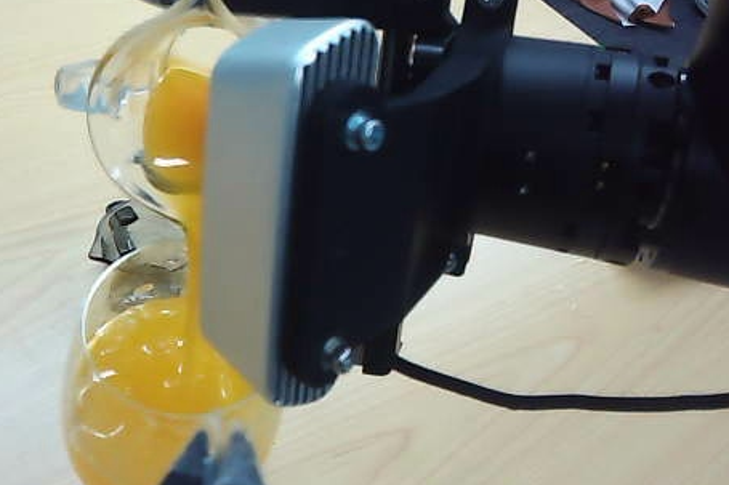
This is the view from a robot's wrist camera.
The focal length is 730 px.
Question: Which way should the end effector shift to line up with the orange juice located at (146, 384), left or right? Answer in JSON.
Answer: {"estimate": "left"}

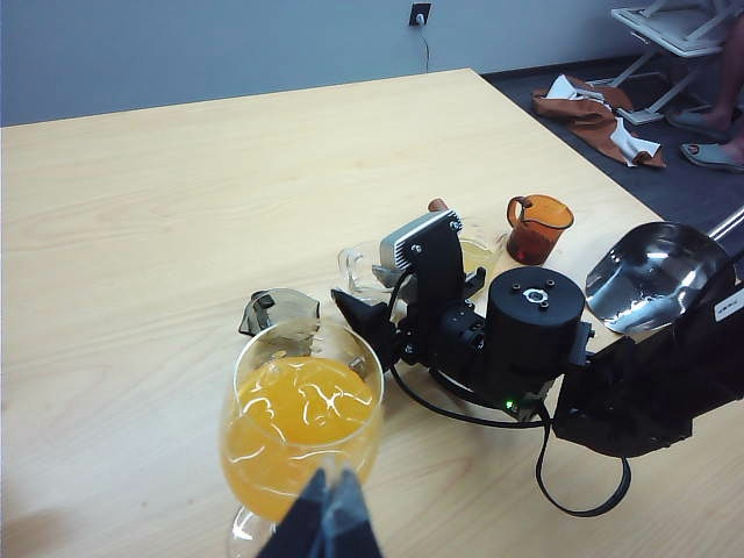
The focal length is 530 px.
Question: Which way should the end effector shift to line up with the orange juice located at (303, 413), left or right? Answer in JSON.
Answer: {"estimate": "left"}

